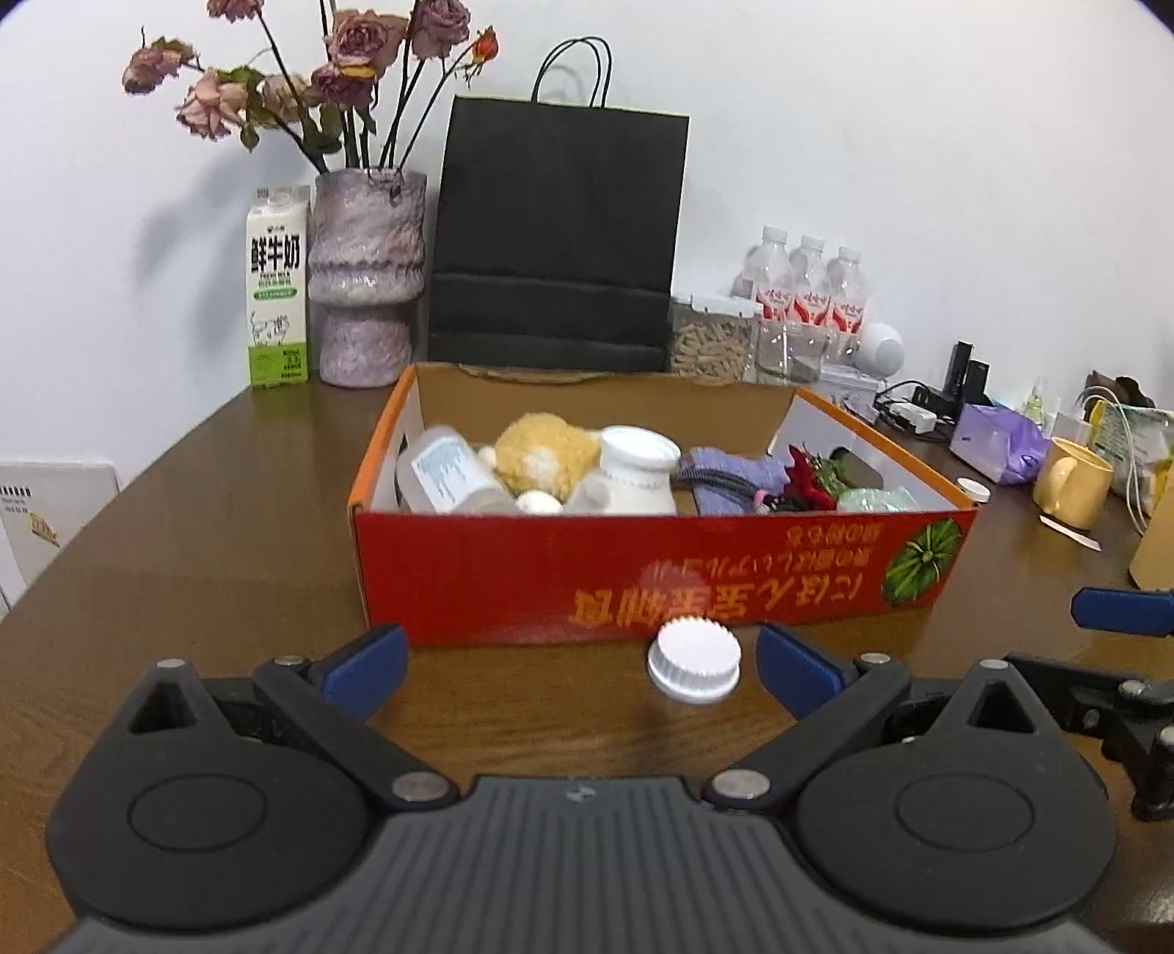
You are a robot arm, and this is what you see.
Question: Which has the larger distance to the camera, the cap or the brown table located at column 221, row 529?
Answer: the brown table

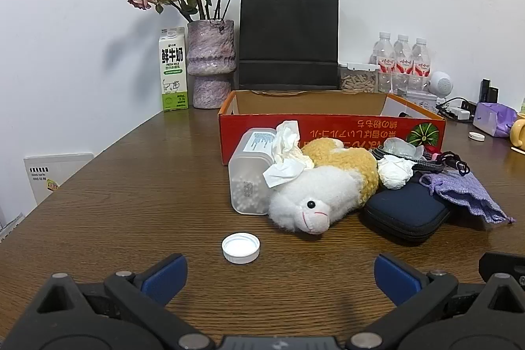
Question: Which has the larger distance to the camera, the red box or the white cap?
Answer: the red box

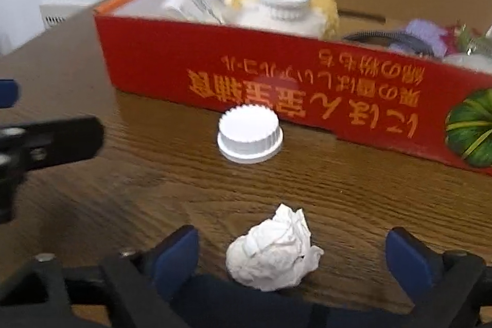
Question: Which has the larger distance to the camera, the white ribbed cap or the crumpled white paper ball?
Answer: the white ribbed cap

